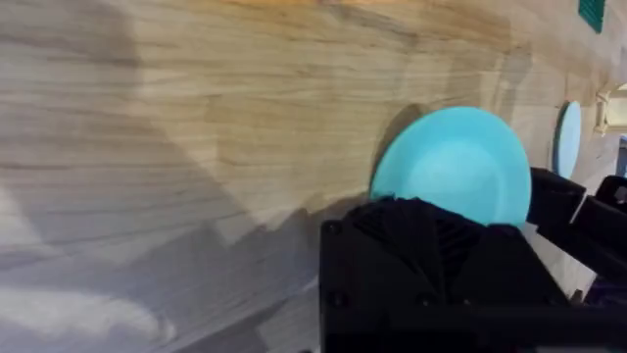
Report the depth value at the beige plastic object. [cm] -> 67.7
